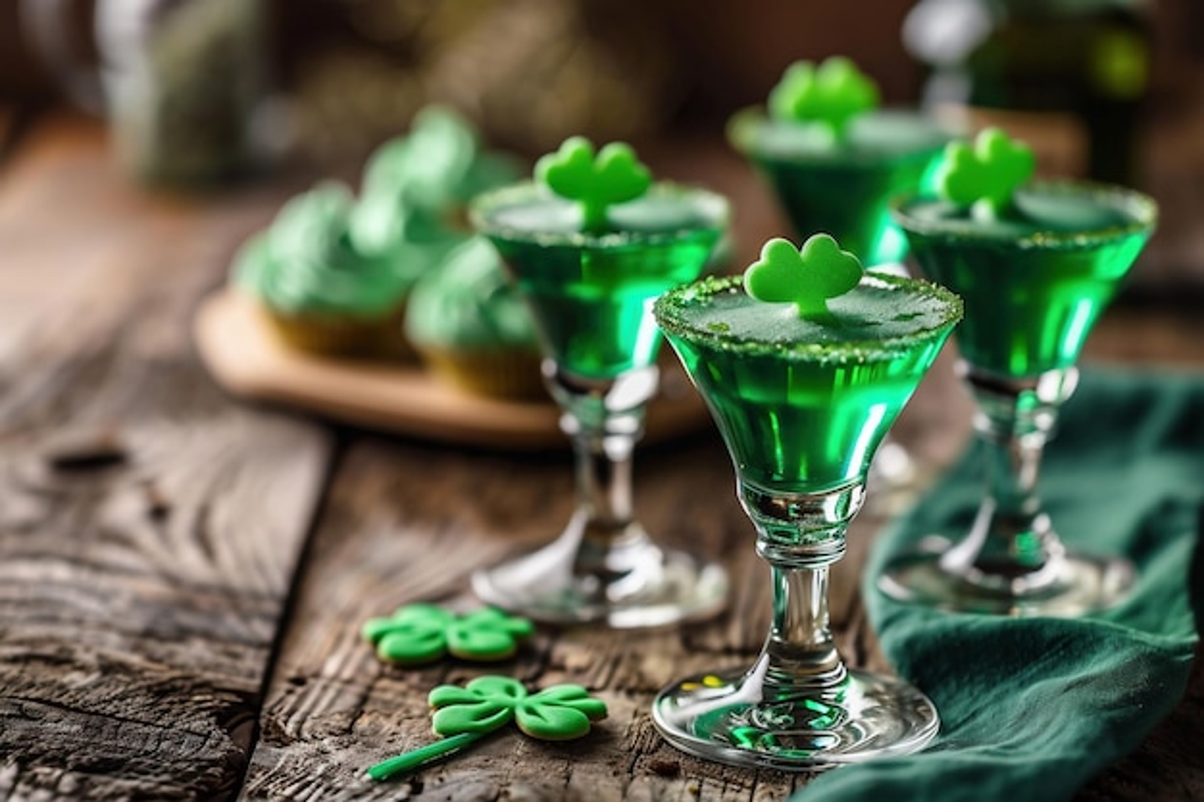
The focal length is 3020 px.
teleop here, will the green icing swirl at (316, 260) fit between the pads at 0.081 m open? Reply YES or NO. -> YES
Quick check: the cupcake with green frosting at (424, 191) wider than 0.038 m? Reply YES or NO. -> YES
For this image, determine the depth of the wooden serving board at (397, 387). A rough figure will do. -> 1.10 m
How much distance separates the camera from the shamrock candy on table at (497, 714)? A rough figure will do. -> 0.83 m
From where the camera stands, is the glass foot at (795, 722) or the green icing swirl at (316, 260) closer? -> The glass foot
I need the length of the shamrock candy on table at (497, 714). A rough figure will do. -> 0.07 m
